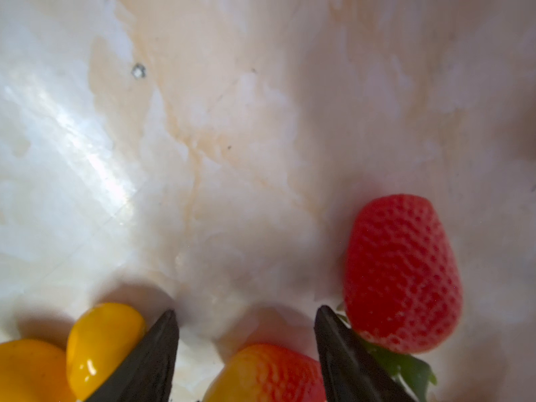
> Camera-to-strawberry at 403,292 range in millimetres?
Roughly 68 millimetres
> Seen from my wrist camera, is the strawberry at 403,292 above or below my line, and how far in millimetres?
Up: 33 millimetres
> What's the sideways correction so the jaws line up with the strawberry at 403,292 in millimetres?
Right: 47 millimetres
